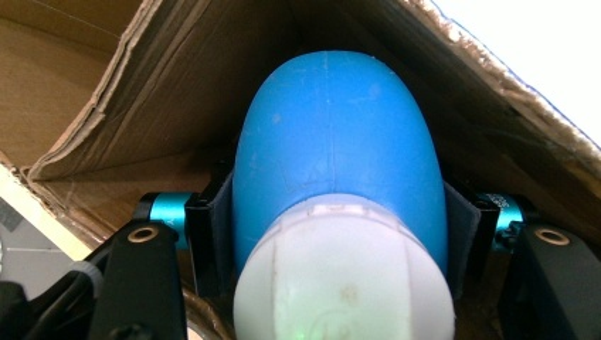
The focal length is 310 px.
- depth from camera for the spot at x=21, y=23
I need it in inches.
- About 6 inches.
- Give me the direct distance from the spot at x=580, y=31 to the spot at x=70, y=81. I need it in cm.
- About 30 centimeters.
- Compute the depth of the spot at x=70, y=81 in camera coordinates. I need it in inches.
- About 5 inches.
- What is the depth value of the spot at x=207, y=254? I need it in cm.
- About 8 centimeters.
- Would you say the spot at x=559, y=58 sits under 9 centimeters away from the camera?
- No.
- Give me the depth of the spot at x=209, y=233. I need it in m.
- About 0.08 meters.
